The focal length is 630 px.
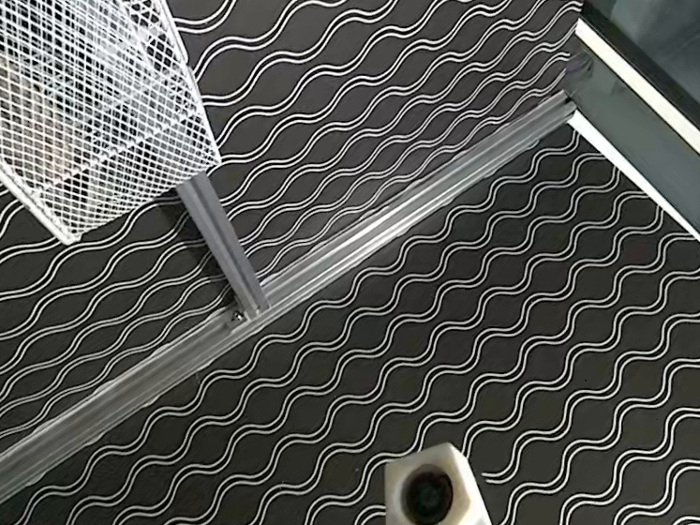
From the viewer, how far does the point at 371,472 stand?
72.4 centimetres

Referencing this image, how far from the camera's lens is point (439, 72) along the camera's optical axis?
0.701 metres

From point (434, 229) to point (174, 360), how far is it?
37.6 cm

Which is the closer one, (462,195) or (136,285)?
(136,285)

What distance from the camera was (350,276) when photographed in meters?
0.832

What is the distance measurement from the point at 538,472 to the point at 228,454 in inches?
14.36

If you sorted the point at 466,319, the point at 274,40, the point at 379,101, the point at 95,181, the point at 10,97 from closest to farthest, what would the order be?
the point at 10,97 < the point at 95,181 < the point at 274,40 < the point at 379,101 < the point at 466,319

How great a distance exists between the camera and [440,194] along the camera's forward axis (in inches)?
33.54

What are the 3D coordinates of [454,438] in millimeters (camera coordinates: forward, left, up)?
(725, -123, -192)

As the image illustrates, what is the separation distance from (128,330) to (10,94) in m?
0.481

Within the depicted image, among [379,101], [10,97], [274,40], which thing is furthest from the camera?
[379,101]

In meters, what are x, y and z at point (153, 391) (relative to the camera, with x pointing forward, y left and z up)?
(0.797, 0.248, -0.152)

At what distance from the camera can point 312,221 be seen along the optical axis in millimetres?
755

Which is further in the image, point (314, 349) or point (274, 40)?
point (314, 349)

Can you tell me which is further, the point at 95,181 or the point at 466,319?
the point at 466,319

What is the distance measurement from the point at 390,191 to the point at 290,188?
176mm

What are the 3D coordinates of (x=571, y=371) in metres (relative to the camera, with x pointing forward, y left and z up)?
(0.737, -0.265, -0.122)

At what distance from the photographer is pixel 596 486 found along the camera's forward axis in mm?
678

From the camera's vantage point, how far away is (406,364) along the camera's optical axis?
2.533 ft

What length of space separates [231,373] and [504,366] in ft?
1.121

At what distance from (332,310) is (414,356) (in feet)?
0.402

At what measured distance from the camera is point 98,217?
0.390 m

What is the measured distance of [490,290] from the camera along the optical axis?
796mm
